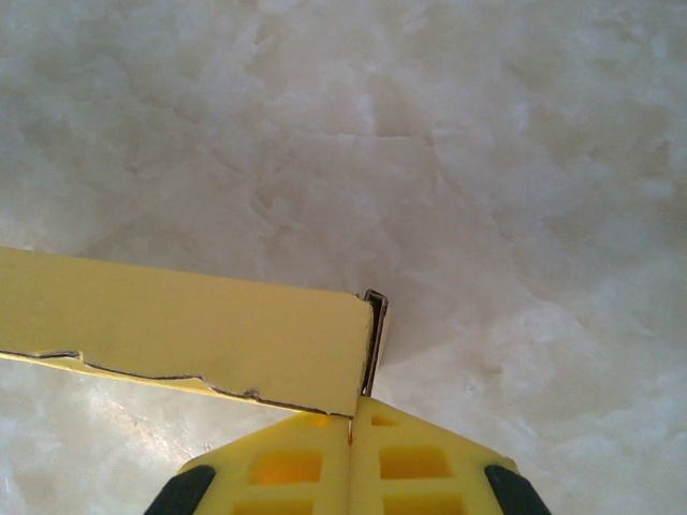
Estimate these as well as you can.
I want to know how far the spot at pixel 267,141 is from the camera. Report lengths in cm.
24.6 cm
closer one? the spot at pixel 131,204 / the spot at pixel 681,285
the spot at pixel 681,285
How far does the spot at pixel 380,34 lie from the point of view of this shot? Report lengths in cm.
24.6 cm
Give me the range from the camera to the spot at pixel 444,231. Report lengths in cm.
23.0 cm
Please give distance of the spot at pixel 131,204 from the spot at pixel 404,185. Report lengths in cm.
16.2 cm
